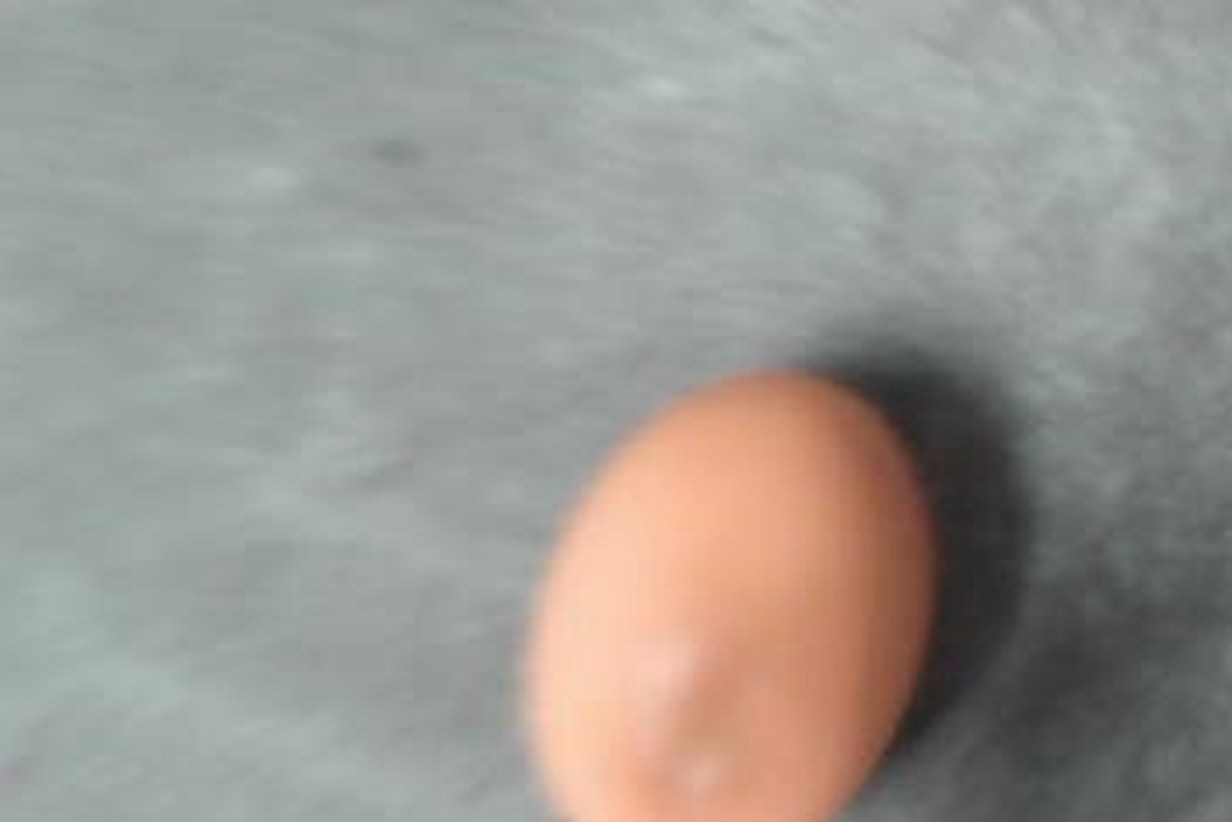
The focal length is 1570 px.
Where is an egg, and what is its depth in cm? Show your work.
Position in the image: (733, 603)
Opposite edges: (552, 559), (909, 702)
Size in the image = √((909 - 552)² + (702 - 559)²) = 385 px
Real size ≈ 4.4 cm
Depth = focal length × real size / size in the image = 1570 × 4.4 / 385 = 17.9 cm
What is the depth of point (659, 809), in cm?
17.1
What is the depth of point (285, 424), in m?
0.239
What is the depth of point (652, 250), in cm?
22.1
